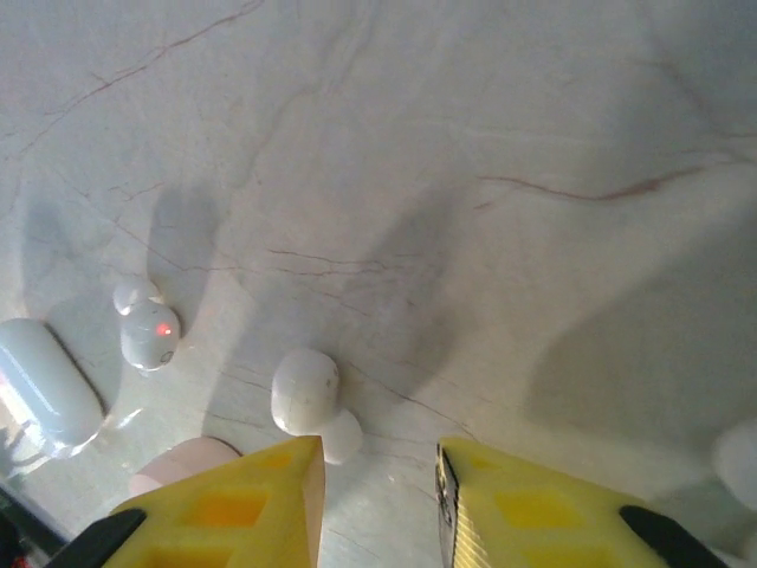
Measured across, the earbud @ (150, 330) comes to 16 millimetres.
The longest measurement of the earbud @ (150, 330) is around 27 millimetres.
